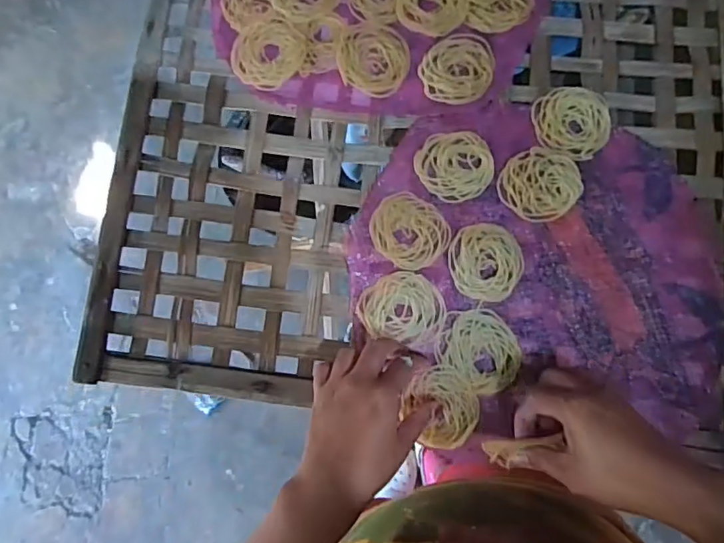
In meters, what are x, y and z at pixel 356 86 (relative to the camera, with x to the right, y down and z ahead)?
(-0.006, -0.185, 0.531)

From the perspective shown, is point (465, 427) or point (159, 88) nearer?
point (465, 427)

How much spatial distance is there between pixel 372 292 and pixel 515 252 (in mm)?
137

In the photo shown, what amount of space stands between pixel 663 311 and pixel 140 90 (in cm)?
53.5

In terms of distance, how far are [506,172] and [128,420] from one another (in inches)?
48.45

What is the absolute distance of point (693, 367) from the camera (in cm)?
45.9

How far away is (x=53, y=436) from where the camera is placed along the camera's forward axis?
4.473ft

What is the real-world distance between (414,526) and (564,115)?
39.9 cm

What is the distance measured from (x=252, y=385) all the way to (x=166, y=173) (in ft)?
0.72

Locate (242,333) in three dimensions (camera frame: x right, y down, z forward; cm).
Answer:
(-10.9, 5.7, 48.3)

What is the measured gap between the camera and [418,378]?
463 mm

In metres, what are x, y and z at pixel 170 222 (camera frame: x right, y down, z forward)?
(-0.182, -0.046, 0.504)

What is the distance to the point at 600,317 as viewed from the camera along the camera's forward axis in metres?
0.47

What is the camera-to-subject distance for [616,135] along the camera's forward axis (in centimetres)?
50.8

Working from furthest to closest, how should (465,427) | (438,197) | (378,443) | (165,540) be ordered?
(165,540) → (438,197) → (465,427) → (378,443)

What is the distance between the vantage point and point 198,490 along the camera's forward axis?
1.30 m

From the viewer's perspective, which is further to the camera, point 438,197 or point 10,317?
point 10,317

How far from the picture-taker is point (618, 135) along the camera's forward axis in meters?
0.51

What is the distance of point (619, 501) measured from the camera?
14.45 inches

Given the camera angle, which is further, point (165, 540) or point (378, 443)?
point (165, 540)

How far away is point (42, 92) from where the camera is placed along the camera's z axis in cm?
156.1

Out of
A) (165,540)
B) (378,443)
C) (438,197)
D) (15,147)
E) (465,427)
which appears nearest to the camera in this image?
(378,443)

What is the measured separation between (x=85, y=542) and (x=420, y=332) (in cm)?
126.1
